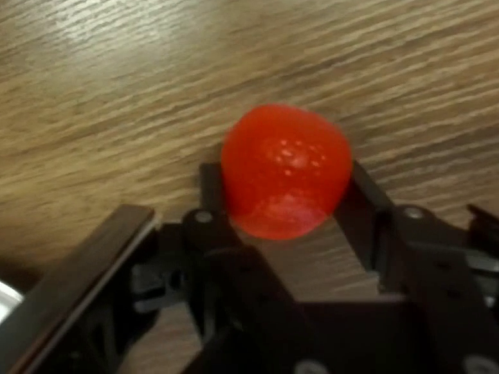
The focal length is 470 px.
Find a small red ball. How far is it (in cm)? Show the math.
Position in the image: (286, 171)
Opposite edges: (287, 105), (287, 239)
Apparent span = 239 - 105 = 134 px
Actual span ~ 4.4 cm
Distance = focal length * actual span / apparent span = 470 * 4.4 / 134 = 15.4 cm
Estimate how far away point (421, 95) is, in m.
0.172
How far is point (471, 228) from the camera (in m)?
0.125
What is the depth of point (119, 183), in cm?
18.7
